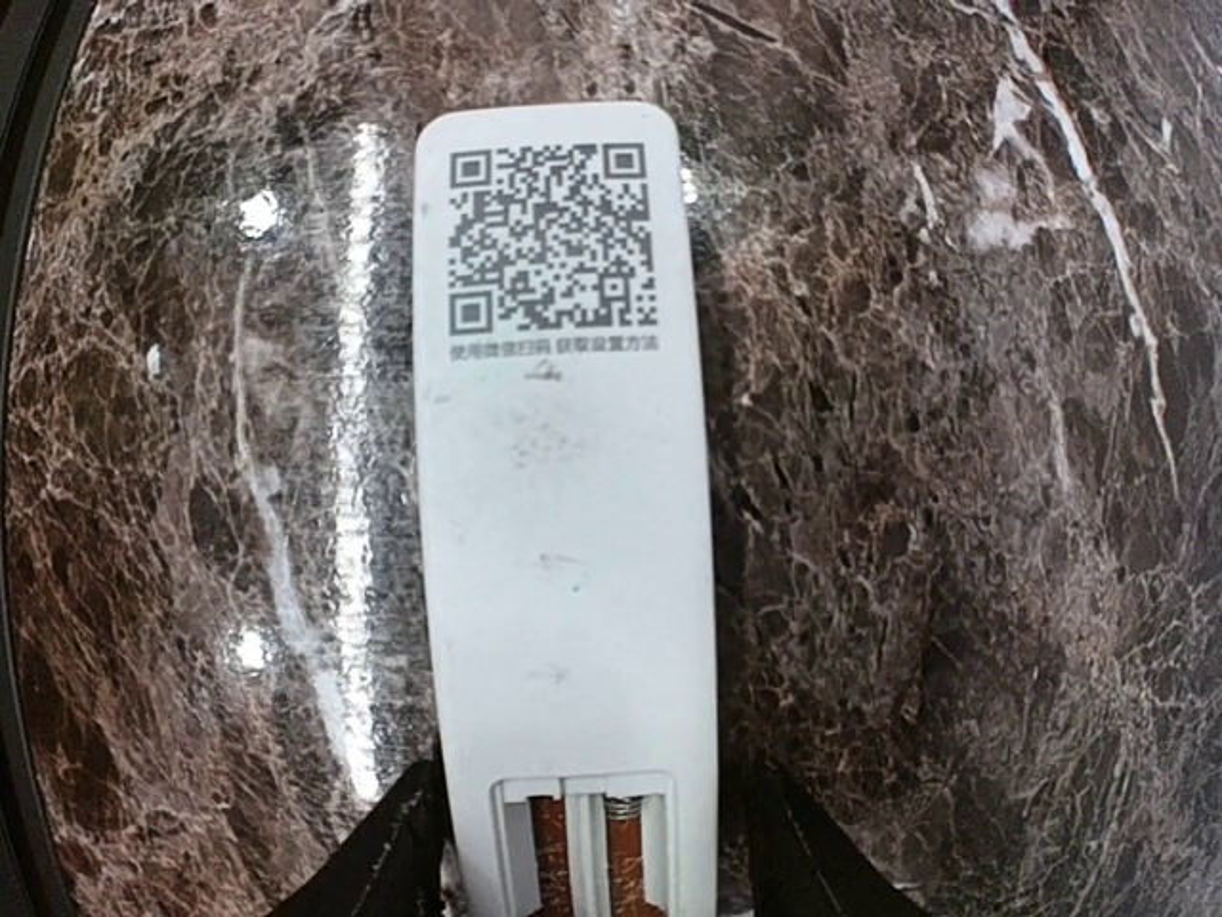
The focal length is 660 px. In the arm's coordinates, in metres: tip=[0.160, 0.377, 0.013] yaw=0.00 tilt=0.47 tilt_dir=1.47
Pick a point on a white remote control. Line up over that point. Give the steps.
White remote control: at (558, 348)
Going straight down, the gripper lands at: (595, 792)
Error right in the picture ~ -0.005 m
Error up in the picture ~ 0.065 m
Picture right, in the arm's axes = (cos(yaw), sin(yaw)) = (cos(0.00), sin(0.00)) = (1.000, 0.000)
Picture up, in the arm's axes = (-sin(yaw), cos(yaw)) = (0.000, 1.000)
Move = error right * picture right + error up * picture up = -0.005 * (1.000, 0.000) + 0.065 * (0.000, 1.000) = (-0.005, 0.065) m
Target = tip + move = (0.160, 0.377) + (-0.005, 0.065) = (0.155, 0.442) m
Distance to move = sqrt((-0.005)**2 + 0.065**2) = 0.065 m
Lined up already (within 0.02 m)? 0.065 >= 0.02, so no
